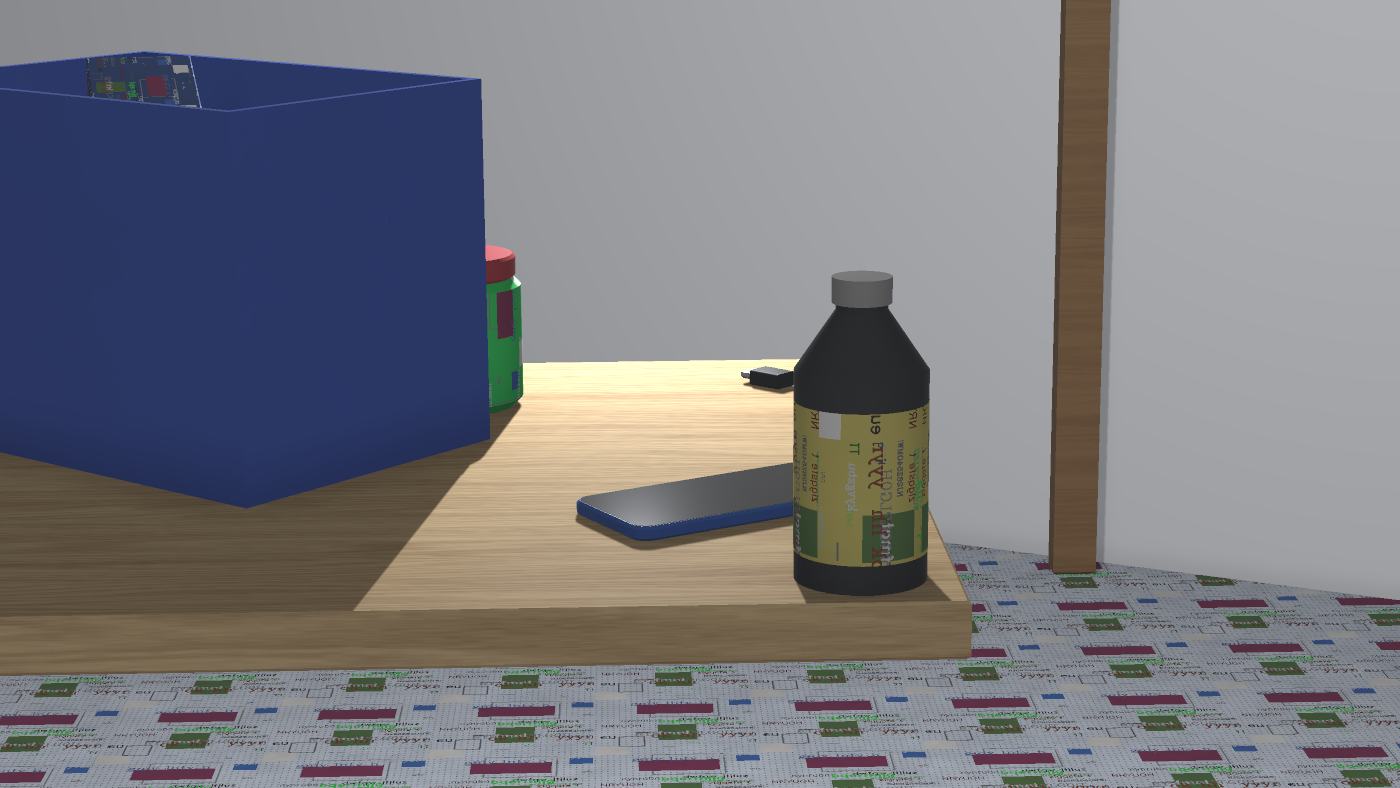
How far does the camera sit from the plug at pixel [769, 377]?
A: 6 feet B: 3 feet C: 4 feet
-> A
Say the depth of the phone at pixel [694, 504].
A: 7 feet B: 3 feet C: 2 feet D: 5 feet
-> D
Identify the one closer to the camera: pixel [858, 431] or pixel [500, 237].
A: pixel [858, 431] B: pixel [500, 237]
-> A
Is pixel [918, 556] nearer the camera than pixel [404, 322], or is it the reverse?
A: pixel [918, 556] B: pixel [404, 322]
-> A
